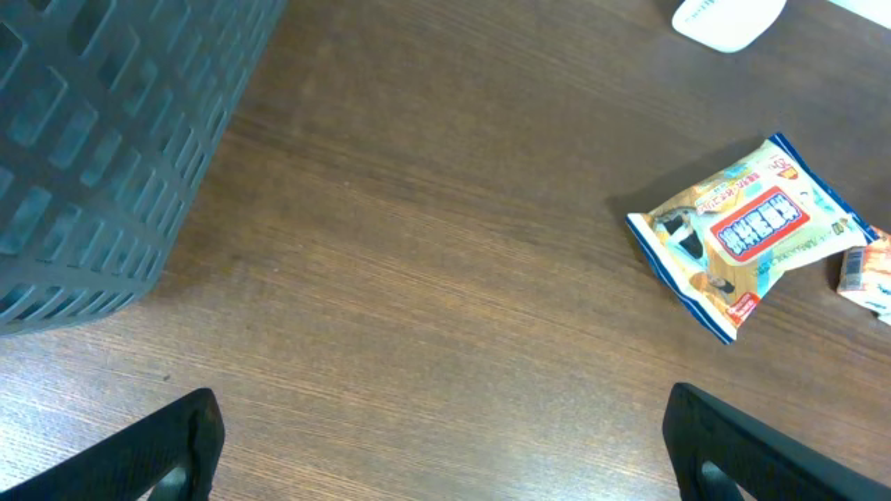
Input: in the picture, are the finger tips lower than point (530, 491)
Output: No
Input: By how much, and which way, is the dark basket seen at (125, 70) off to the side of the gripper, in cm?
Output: Left: 13.2 centimeters
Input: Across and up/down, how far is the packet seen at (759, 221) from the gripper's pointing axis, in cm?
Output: Right: 28.2 centimeters, down: 8.1 centimeters
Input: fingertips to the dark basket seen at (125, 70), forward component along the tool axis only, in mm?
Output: 129 millimeters
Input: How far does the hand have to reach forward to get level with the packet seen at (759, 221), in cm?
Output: 30.4 centimeters
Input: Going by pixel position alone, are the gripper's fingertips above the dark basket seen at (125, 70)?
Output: No
